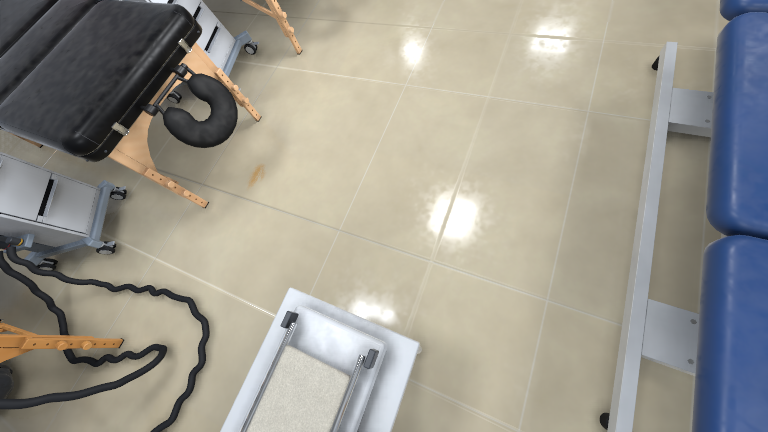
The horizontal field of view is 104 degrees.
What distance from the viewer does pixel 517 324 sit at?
111.1cm

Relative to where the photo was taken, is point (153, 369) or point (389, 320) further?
point (153, 369)

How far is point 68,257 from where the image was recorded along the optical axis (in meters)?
1.692

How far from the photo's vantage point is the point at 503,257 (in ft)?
3.977

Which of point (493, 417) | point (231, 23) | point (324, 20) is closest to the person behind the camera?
point (493, 417)

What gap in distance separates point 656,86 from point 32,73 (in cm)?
262.5

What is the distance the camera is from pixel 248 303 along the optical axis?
1362 mm

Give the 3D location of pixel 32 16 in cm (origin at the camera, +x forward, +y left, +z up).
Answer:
(146.4, 171.0, 97.1)

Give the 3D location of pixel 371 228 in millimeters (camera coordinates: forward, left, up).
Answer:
(1380, 57, -57)

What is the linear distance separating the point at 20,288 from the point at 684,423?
3048 millimetres

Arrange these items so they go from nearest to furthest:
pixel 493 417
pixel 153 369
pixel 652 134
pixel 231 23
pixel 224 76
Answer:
1. pixel 493 417
2. pixel 652 134
3. pixel 153 369
4. pixel 224 76
5. pixel 231 23

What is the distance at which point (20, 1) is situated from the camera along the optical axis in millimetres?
1557

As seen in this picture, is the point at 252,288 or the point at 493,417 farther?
the point at 252,288

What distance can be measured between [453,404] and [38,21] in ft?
8.165

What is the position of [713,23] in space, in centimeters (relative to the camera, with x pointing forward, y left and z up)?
(142.4, -156.0, 91.1)

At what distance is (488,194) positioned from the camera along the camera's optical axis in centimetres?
132.7

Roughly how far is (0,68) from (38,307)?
117.7 cm

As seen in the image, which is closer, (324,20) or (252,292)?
(252,292)

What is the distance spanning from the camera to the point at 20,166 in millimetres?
1360

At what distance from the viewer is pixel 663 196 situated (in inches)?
46.35

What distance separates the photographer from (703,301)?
60.8 cm

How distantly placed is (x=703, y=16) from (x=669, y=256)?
1267 mm

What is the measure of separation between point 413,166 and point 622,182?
869 mm
